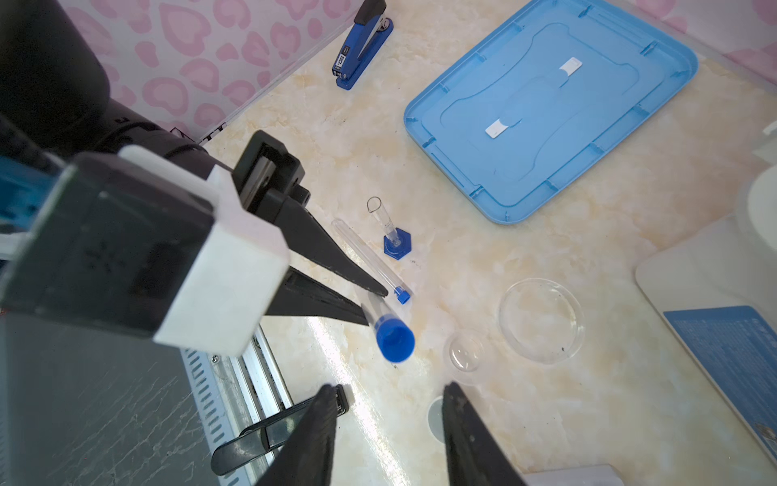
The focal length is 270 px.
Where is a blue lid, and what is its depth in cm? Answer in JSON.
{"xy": [570, 75], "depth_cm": 39.3}
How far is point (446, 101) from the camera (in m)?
0.429
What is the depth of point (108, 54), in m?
0.435
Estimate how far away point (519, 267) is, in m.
0.345
